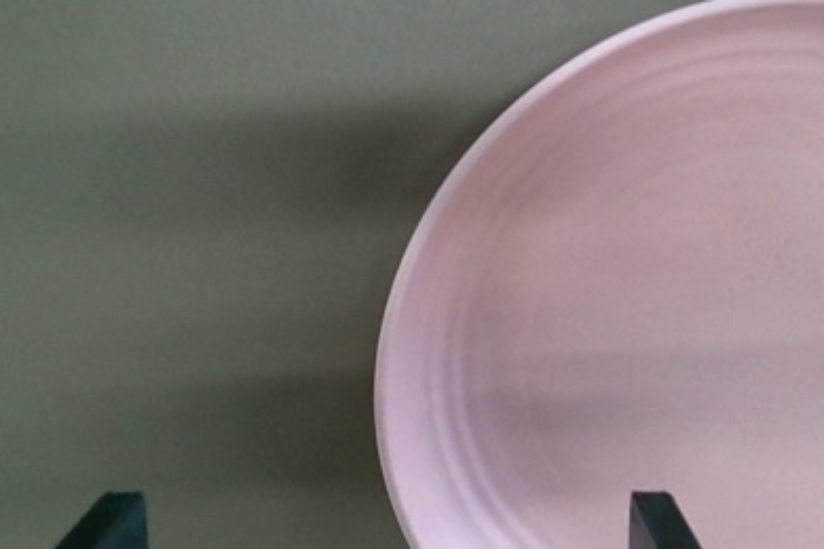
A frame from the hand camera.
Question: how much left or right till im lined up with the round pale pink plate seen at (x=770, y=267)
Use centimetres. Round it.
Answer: Roughly 10 centimetres to the right for the round pale pink plate seen at (x=770, y=267).

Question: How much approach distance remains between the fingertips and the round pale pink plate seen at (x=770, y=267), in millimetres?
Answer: That'd be 54 millimetres.

